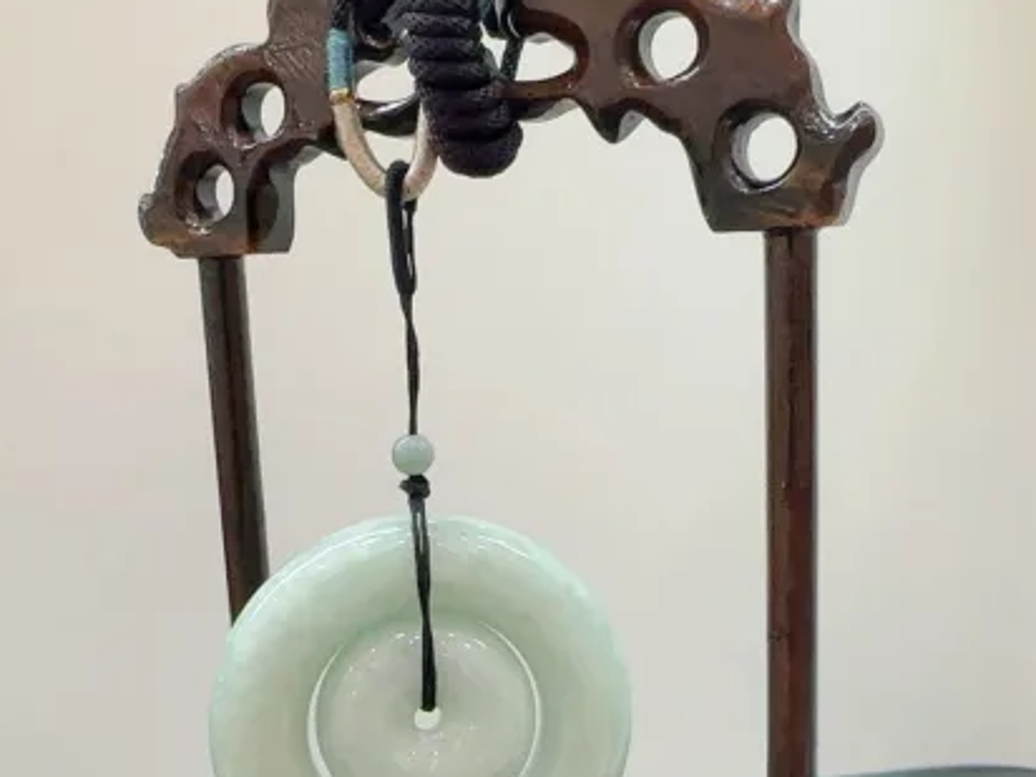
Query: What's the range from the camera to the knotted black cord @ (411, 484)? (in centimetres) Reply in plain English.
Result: The distance from the camera to the knotted black cord @ (411, 484) is 32.7 centimetres.
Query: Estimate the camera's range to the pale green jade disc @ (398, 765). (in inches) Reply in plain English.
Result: The depth of the pale green jade disc @ (398, 765) is 12.8 inches.
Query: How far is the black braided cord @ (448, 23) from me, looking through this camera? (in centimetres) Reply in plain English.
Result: The z-distance from the camera to the black braided cord @ (448, 23) is 31.3 centimetres.
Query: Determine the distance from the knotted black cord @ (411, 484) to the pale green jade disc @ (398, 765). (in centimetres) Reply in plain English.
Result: Straight-line distance, the knotted black cord @ (411, 484) to the pale green jade disc @ (398, 765): 3.7 centimetres.
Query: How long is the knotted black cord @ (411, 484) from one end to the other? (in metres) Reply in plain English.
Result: Judging from the image, the knotted black cord @ (411, 484) is about 0.073 metres long.
